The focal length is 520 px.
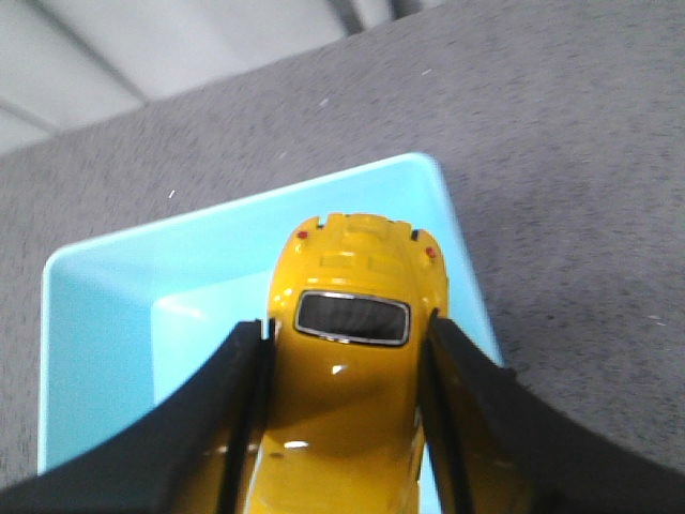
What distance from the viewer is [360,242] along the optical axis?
12.2 centimetres

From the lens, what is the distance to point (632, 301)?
0.335m

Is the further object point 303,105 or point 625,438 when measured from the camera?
point 303,105

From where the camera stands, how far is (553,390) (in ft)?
1.072

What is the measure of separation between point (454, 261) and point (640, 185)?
0.169m

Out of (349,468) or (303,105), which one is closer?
(349,468)

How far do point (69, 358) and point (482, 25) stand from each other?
1.265 ft

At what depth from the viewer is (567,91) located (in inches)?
15.55

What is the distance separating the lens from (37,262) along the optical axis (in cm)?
44.0

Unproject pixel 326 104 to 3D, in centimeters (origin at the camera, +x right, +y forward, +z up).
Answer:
(-1.4, 43.6, 10.7)

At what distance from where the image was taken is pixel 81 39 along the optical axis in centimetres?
40.4

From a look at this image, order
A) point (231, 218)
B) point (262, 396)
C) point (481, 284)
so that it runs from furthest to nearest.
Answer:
point (481, 284), point (231, 218), point (262, 396)

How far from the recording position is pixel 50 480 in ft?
0.200

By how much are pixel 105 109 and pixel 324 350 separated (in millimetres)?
434

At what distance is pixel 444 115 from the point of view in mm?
410

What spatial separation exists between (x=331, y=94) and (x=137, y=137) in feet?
0.577

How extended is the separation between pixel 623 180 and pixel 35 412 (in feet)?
1.496

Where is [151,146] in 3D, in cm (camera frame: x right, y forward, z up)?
(-16.7, 45.8, 7.6)

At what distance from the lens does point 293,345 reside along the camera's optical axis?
0.113 metres

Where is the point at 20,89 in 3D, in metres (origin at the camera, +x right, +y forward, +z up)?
(-0.253, 0.415, 0.113)

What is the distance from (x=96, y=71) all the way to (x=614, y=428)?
0.448 meters

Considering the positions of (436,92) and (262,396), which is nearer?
(262,396)

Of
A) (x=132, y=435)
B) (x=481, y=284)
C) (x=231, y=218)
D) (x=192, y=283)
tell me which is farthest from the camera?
(x=192, y=283)
